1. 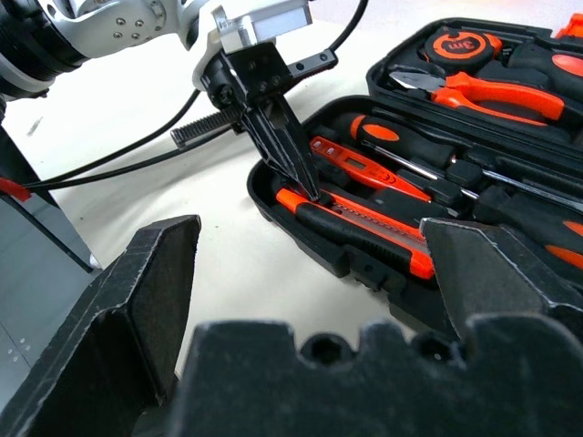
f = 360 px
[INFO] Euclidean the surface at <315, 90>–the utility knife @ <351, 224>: 20 centimeters
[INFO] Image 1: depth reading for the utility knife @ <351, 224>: 22 centimeters
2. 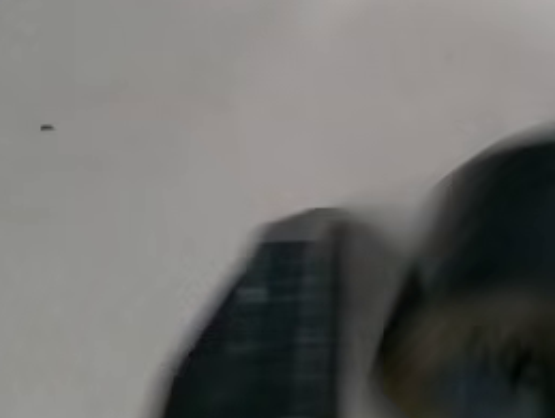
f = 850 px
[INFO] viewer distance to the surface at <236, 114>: 10 centimeters
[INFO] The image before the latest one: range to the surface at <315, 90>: 37 centimeters
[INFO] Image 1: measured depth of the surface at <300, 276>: 24 centimeters
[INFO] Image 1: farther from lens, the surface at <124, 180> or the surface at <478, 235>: the surface at <124, 180>
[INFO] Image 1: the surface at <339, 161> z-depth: 26 centimeters
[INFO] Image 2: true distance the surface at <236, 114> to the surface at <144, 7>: 2 centimeters
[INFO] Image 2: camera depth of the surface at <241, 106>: 11 centimeters
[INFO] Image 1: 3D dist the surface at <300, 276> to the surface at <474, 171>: 13 centimeters
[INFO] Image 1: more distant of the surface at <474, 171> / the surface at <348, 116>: the surface at <348, 116>
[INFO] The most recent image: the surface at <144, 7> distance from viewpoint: 11 centimeters
